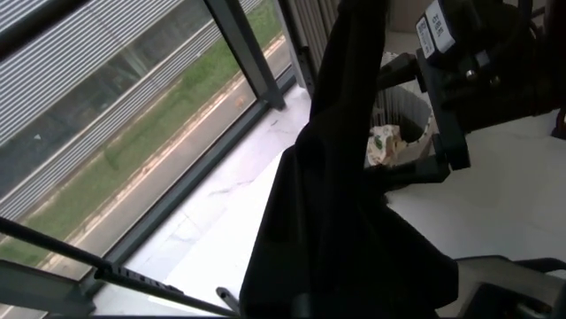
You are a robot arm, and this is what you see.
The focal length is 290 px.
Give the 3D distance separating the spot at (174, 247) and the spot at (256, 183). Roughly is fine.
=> 35 cm
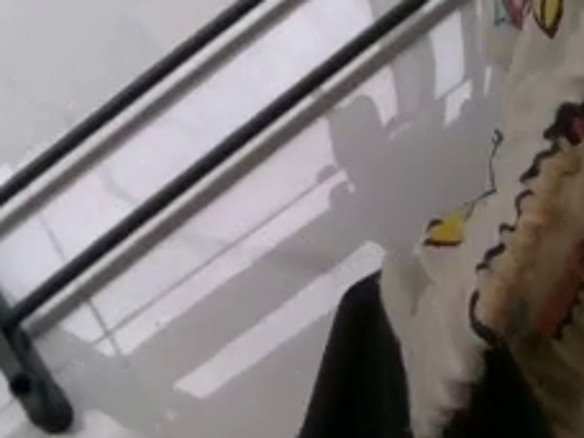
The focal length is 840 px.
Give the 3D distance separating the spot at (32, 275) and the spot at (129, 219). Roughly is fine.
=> 14 cm
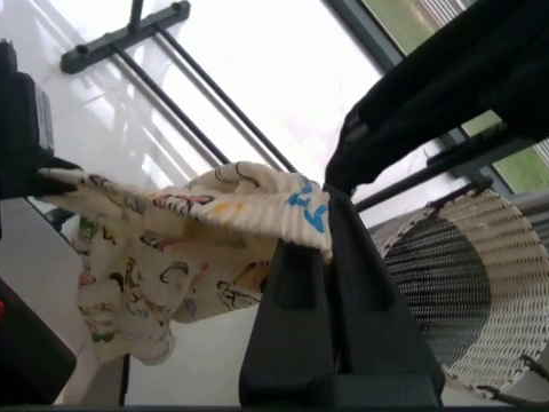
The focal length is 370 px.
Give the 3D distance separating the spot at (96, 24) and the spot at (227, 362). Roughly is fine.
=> 97 cm
